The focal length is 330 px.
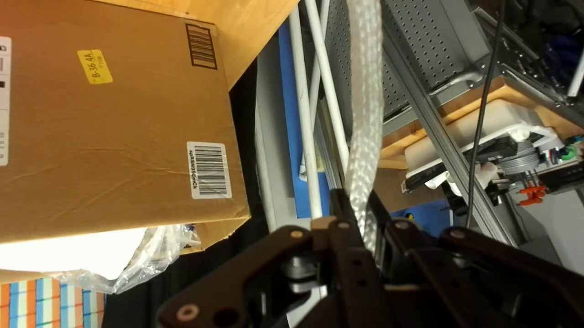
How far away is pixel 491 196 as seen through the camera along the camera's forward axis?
1.347 meters

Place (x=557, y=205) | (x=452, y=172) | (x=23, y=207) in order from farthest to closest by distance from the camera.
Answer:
(x=557, y=205)
(x=452, y=172)
(x=23, y=207)

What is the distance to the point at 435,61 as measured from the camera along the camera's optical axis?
941 millimetres

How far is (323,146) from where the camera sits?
1.408 meters

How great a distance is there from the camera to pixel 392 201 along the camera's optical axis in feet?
4.976

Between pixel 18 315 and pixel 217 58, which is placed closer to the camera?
pixel 217 58

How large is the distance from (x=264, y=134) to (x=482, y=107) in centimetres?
84.2

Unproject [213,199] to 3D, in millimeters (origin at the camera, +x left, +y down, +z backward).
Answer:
(98, 42, -411)

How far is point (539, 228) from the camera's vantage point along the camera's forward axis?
8.884 ft

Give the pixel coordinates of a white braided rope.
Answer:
(367, 90)

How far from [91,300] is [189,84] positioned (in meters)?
0.565

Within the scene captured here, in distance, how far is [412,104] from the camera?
0.901 metres

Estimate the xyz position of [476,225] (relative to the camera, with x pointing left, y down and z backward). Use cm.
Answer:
(-45.4, 14.8, -82.8)

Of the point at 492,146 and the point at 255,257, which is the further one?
the point at 492,146

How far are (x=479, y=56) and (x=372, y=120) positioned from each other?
34.06 inches

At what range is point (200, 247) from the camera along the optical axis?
591mm

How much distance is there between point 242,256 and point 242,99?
30.79 inches

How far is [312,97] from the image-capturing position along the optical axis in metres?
1.220
